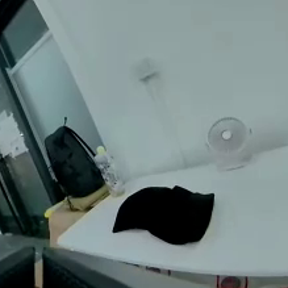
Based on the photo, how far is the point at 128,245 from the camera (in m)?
0.536

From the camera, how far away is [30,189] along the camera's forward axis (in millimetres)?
2036

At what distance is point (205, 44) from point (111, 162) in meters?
0.669

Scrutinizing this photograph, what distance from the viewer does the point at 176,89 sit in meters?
1.001

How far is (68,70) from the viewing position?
1.505 m

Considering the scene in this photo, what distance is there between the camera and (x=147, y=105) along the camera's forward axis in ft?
3.472

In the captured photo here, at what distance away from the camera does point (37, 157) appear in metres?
1.808

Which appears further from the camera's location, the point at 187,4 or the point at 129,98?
the point at 129,98

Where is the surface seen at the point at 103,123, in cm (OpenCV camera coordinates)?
(-22.3, -12.1, 113.8)

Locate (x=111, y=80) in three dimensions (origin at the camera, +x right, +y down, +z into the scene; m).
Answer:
(-0.158, -0.340, 1.069)

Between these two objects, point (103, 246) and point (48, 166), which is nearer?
point (103, 246)

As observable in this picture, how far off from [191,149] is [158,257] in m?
0.655

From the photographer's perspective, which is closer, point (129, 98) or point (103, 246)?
point (103, 246)

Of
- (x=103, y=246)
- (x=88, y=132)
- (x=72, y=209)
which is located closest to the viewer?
(x=103, y=246)

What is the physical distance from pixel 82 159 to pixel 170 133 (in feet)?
1.524

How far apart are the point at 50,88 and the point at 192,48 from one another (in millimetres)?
1226

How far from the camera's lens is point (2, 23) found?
1557 millimetres

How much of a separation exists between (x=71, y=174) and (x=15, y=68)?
1.454m

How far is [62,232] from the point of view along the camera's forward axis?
1.010 meters

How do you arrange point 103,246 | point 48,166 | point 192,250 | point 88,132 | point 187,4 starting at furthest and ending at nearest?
point 48,166
point 88,132
point 187,4
point 103,246
point 192,250

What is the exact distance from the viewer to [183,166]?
1.078 m

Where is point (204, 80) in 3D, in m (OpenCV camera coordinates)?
(0.280, -0.273, 0.955)

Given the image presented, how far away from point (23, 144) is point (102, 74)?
4.462ft
